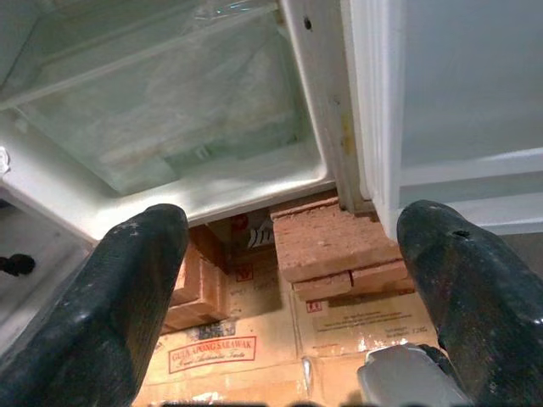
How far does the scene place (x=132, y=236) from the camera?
7.2 cm

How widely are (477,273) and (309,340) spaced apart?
24.44 inches

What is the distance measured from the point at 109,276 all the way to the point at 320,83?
297 mm

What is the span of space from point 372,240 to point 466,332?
1.447ft

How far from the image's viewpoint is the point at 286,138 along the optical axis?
1.830 ft

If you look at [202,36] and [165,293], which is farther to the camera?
[202,36]

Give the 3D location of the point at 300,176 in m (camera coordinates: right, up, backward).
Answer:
(0.040, 0.043, -0.529)

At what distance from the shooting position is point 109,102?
0.459 metres

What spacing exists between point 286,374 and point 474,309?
2.039 feet

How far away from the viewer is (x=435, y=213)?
0.085 m

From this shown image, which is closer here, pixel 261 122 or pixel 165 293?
pixel 165 293

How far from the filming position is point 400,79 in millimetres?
214

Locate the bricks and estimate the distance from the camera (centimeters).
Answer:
(327, 245), 51.5 centimeters

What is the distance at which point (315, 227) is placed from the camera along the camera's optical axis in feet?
1.756

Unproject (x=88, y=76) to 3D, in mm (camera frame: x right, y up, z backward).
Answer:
(-232, 160, -426)

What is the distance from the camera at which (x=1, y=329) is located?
0.849m

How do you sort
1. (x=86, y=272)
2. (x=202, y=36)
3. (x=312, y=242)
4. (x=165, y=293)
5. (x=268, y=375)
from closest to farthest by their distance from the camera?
(x=86, y=272)
(x=165, y=293)
(x=202, y=36)
(x=312, y=242)
(x=268, y=375)

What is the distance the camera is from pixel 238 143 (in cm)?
55.8
